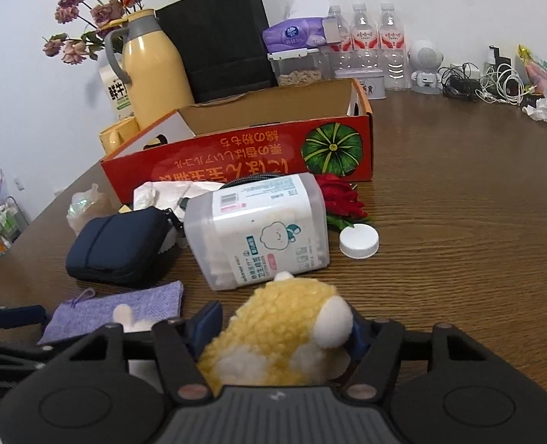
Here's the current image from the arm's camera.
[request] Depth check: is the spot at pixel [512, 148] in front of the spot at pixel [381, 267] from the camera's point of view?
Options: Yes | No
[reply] No
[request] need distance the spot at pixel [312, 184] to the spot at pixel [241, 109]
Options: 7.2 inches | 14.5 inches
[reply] 14.5 inches
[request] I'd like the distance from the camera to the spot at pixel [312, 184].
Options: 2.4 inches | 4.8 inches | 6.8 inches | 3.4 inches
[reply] 6.8 inches
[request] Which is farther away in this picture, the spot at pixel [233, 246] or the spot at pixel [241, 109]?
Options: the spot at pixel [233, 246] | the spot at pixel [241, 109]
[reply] the spot at pixel [241, 109]
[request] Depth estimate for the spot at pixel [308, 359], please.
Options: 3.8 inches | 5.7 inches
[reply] 3.8 inches
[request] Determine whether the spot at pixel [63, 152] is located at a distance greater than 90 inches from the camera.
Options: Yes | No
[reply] No
